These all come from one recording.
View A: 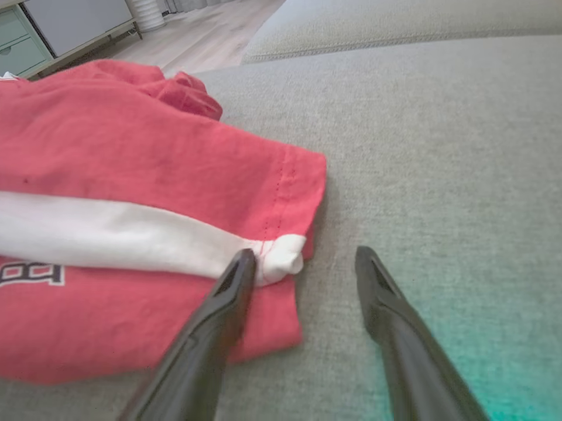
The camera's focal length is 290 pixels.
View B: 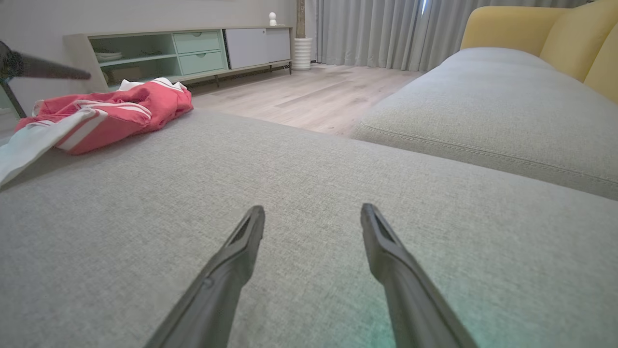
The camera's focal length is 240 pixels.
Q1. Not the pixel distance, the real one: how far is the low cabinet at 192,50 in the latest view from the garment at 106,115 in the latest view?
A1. 206.2 centimeters

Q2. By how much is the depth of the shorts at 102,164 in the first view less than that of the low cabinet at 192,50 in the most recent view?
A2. 173.2 centimeters

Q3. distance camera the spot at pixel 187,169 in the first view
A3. 11.5 centimeters

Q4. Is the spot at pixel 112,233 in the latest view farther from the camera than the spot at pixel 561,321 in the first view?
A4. yes

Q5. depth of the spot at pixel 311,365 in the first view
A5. 8.3 centimeters

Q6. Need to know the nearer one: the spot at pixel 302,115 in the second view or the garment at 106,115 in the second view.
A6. the garment at 106,115 in the second view

